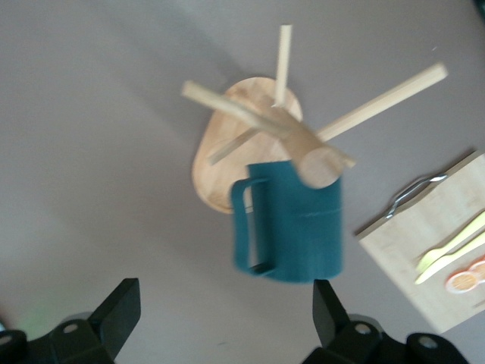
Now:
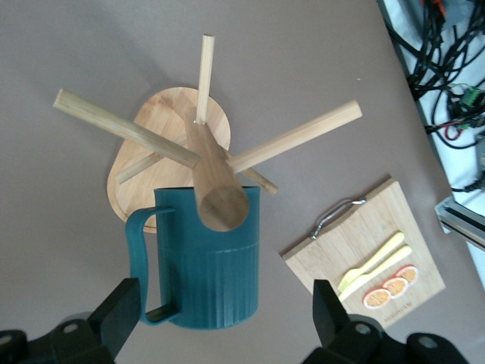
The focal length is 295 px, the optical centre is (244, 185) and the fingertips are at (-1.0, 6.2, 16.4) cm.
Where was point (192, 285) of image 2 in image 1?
[286, 244]
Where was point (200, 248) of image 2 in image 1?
[293, 211]
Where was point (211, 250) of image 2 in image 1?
[303, 213]
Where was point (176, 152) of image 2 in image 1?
[272, 126]
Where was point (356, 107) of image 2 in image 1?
[440, 69]
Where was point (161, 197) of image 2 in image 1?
[253, 170]
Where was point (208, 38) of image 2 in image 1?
[286, 26]
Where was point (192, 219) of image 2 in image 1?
[284, 186]
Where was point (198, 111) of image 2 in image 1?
[277, 94]
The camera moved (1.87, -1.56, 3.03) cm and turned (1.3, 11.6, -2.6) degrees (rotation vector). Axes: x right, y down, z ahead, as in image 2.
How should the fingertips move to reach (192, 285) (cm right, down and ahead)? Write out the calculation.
Match in image 1: (286, 244)
Lens distortion: small
Corrected for the turn = (286, 244) rotated by (-1.3, -11.6, 2.6) degrees = (223, 251)
Disparity in y = 251 - 285 = -34 px
Pixels from centre = 251 - 185 = 66 px
Depth = (focal length · move down - pixels from centre · move ahead) / disparity = (295 · (-1.56) - 66 · 3.03) / (-34) = (-460.2 - 199.98) / (-34) = -660.18 / (-34) = 19.4 cm
Right of the camera = (x - centre x) · depth / focal length = (192 - 244) · 19.4 / 295 = -3.4 cm
Down from the camera = (y - centre y) · depth / focal length = (285 - 185) · 19.4 / 295 = 6.6 cm
Offset = (right, down, depth) - fingertips = (-3.4, 6.6, 19.4) - (-1.0, 6.2, 16.4) = (-2.4, 0.4, 3.0) cm
If I closed now, would that point be between the fingertips? no
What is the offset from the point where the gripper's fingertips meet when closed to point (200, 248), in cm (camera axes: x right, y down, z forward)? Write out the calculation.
Match in image 1: (293, 211)
Lens distortion: small
Corrected for the turn = (293, 211) rotated by (-1.3, -11.6, 2.6) degrees = (232, 218)
Disparity in x = 232 - 200 = 32 px
Pixels from centre = 232 - 244 = -12 px
Depth = (focal length · move right - pixels from centre · move ahead) / disparity = (295 · 1.87 - (-12) · 3.03) / 32 = (551.65 - (-36.36)) / 32 = 588.01 / 32 = 18.4 cm
Right of the camera = (x - centre x) · depth / focal length = (200 - 244) · 18.4 / 295 = -2.7 cm
Down from the camera = (y - centre y) · depth / focal length = (248 - 185) · 18.4 / 295 = 3.9 cm
Offset = (right, down, depth) - fingertips = (-2.7, 3.9, 18.4) - (-1.0, 6.2, 16.4) = (-1.7, -2.3, 2.0) cm
If I closed now, would that point be between the fingertips? no
